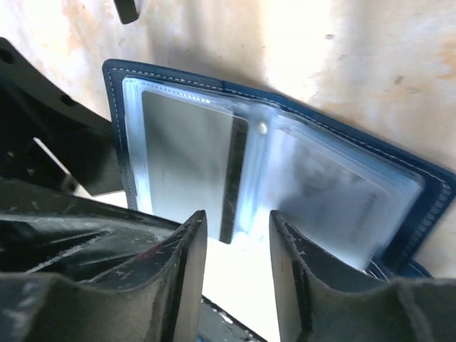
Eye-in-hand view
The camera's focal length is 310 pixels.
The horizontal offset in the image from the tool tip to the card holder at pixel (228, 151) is 0.5 cm left.
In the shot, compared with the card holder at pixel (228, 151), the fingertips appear lower.
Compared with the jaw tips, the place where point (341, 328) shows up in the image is lower.
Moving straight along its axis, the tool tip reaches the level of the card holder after 2.2 cm.
